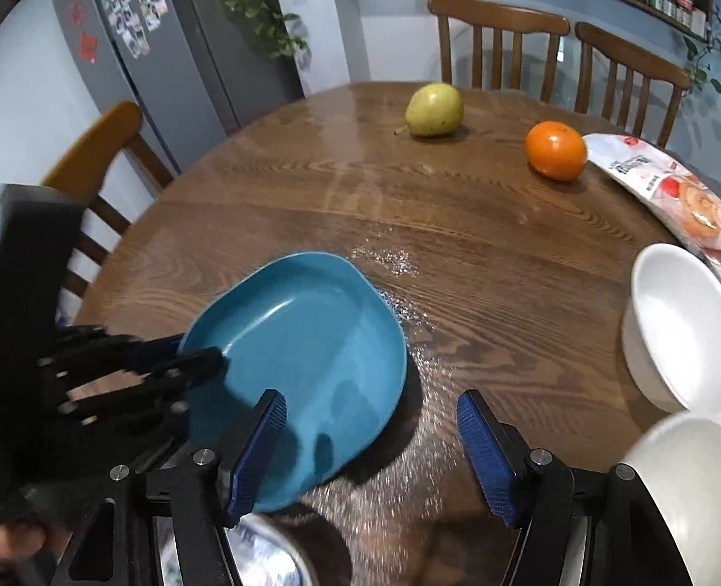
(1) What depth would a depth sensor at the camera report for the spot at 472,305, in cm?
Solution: 18.4 centimetres
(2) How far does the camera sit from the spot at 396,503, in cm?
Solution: 12.9 centimetres
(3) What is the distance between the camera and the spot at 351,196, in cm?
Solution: 25.9 centimetres
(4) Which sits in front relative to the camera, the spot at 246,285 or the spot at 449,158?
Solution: The spot at 246,285
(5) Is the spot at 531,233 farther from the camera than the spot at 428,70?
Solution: Nope
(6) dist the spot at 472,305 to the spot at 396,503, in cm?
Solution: 12.3 centimetres
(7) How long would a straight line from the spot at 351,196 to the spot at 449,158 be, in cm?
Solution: 10.4 centimetres
